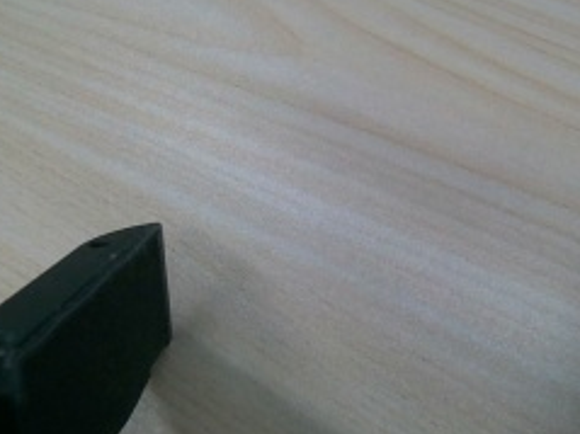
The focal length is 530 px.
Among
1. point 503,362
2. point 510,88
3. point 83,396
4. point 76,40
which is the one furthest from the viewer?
point 76,40

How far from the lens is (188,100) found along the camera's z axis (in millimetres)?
128

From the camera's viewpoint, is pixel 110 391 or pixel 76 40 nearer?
pixel 110 391

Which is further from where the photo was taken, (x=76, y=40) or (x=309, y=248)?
(x=76, y=40)

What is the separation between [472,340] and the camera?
95 millimetres

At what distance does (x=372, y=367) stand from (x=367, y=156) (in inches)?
1.79

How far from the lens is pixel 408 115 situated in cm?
11.9

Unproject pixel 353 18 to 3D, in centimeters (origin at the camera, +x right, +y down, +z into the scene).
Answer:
(1.7, -5.1, 13.4)

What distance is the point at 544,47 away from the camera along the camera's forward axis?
4.86 inches

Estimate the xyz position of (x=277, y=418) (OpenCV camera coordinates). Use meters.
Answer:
(-0.002, 0.035, 0.094)

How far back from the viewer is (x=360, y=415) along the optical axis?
92mm

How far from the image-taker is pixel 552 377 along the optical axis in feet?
0.295

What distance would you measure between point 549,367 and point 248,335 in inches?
2.19

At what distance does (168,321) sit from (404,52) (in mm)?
83

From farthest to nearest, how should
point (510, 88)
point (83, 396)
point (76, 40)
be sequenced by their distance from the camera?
point (76, 40), point (510, 88), point (83, 396)

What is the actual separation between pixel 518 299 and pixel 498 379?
16mm

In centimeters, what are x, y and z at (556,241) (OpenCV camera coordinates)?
(5.4, 0.5, 10.1)

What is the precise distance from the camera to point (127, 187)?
0.119 meters

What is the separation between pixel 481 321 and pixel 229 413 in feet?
0.160

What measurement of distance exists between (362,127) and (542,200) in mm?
42

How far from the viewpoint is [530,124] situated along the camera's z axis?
114mm

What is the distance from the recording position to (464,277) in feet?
0.329
